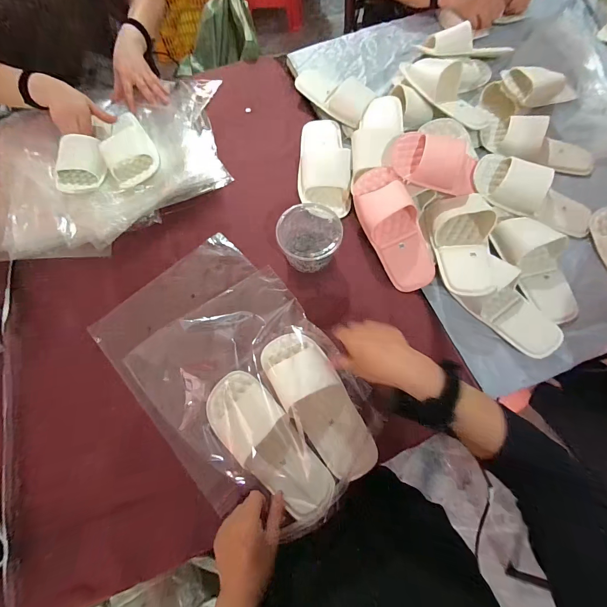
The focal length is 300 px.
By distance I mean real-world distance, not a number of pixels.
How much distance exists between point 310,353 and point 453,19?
906 mm

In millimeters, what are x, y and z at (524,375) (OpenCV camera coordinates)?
(360, 117, 496)

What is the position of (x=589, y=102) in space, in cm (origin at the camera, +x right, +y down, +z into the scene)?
(61.9, -43.6, 65.9)

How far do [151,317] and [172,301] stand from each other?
4.5 centimetres

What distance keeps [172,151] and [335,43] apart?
0.543 meters

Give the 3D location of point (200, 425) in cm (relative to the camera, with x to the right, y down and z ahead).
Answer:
(-15.8, 18.6, 46.5)

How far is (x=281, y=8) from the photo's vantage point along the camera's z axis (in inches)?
64.44

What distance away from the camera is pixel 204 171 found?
0.630 meters

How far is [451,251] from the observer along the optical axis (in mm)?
537

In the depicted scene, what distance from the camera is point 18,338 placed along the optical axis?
0.525 m

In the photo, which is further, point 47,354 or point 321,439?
point 47,354

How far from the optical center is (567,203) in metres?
0.584

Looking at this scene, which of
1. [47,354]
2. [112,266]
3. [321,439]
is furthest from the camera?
[112,266]

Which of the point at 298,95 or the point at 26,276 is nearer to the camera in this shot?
the point at 26,276

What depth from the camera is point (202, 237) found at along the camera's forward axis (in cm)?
61.5

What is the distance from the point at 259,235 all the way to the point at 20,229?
462mm

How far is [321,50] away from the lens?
31.10 inches

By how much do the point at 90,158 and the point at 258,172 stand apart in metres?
0.338

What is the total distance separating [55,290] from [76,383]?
18.5cm

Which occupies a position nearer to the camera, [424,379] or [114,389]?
[424,379]

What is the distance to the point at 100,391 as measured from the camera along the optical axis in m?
0.503

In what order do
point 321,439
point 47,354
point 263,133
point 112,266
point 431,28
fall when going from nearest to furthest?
point 321,439 < point 47,354 < point 112,266 < point 263,133 < point 431,28

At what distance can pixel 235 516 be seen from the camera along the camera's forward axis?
1.283ft
